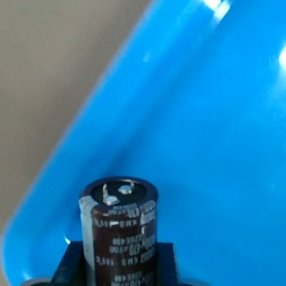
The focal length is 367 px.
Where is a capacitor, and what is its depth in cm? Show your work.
Pixel: (121, 244)
Edge pixels: (83, 245), (155, 245)
Apparent span = 155 - 83 = 72 px
Actual span ≈ 2.8 cm
Distance from the camera = focal length × actual span / apparent span = 367 × 2.8 / 72 = 14.3 cm
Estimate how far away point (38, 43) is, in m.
0.175
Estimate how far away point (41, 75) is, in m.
0.179
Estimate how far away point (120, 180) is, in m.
0.151
